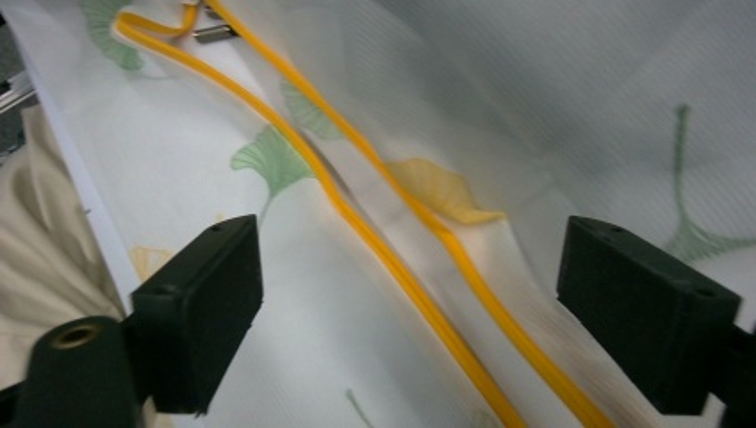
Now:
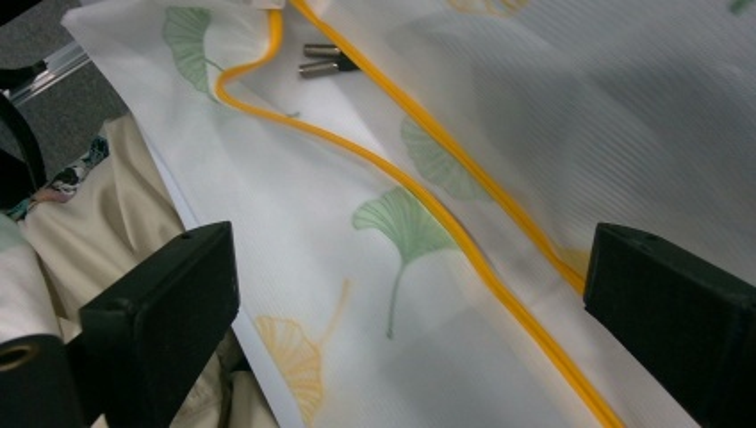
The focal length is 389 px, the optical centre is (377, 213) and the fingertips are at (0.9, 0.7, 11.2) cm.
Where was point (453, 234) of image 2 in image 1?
[311, 165]
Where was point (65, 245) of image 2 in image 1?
out of view
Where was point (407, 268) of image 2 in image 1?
[273, 200]
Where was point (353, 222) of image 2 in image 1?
[232, 164]
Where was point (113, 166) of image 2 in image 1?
[29, 150]
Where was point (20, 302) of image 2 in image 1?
out of view
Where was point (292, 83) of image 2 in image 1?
[189, 48]
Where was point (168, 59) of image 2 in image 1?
[79, 23]
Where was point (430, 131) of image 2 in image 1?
[299, 85]
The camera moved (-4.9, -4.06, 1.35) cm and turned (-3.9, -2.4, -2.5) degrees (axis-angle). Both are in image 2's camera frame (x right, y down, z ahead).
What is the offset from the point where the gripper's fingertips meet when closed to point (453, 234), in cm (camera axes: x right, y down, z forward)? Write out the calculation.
Match in image 1: (311, 165)
Lens distortion: small
Without the rotation = (311, 165) rotated by (3.9, 2.4, 2.5) degrees = (330, 136)
Shift in x = 330 - 453 = -123 px
Pixels from centre = 330 - 377 = -47 px
Depth = (focal length * move right - pixels from centre * move ahead) / shift = (389 * (-4.9) - (-47) * 1.35) / (-123) = (-1906.1 - (-63.45)) / (-123) = -1842.65 / (-123) = 15.0 cm
Right of the camera = (x - centre x) * depth / focal length = (453 - 377) * 15.0 / 389 = 2.9 cm
Down from the camera = (y - centre y) * depth / focal length = (234 - 213) * 15.0 / 389 = 0.8 cm
From the fingertips = (right, down, depth) - fingertips = (2.9, 0.8, 15.0) - (0.9, 0.7, 11.2) = (2.0, 0.1, 3.8) cm
Would closing now pinch that exact spot? no
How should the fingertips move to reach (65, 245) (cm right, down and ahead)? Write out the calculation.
Match in image 1: out of view, so can't triangulate
Estimated depth ≈ 24.2 cm
Right of the camera ≈ -19.7 cm
Down from the camera ≈ 2.0 cm
From the fingertips = (right, down, depth) - fingertips = (-19.7, 2.0, 24.2) - (0.9, 0.7, 11.2) = (-20.6, 1.3, 13.0) cm
Would closing now pinch that exact spot? no
